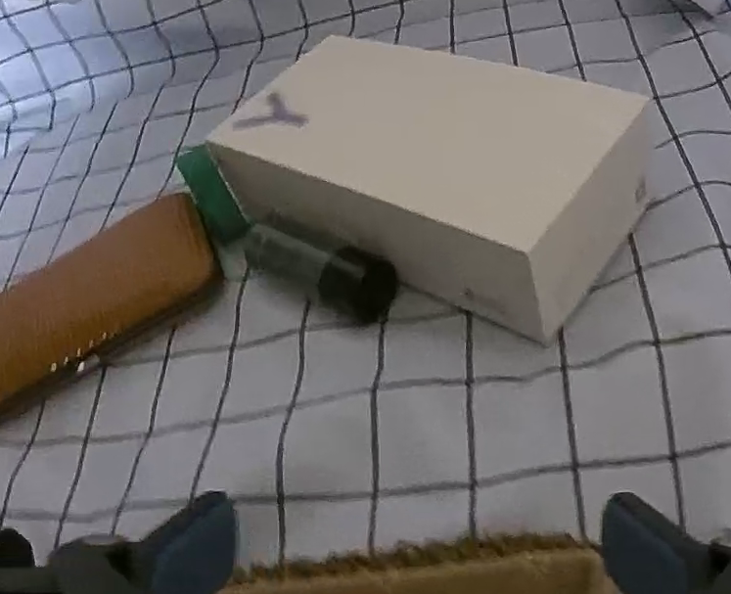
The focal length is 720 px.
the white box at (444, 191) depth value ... 0.25 m
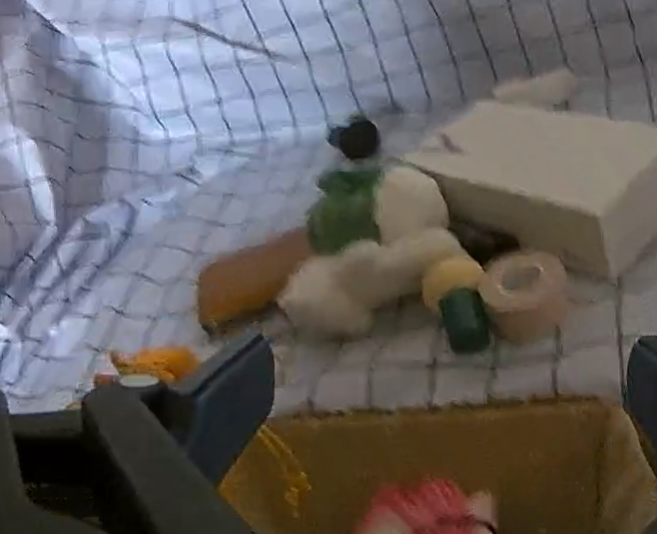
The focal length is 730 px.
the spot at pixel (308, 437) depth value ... 0.40 m
